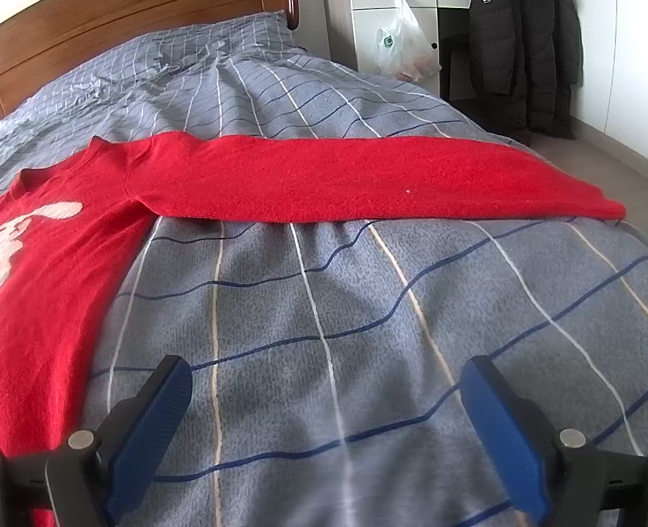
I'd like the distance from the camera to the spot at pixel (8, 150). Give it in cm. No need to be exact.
About 70 centimeters
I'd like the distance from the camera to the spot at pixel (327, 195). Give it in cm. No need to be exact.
About 24 centimeters
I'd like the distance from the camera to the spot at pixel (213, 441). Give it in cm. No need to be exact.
About 13 centimeters
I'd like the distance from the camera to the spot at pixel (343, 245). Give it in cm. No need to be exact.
About 21 centimeters
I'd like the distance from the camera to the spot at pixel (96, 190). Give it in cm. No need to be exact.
About 31 centimeters
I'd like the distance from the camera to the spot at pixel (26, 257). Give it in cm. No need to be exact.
About 24 centimeters
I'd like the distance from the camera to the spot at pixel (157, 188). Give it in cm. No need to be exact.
About 29 centimeters
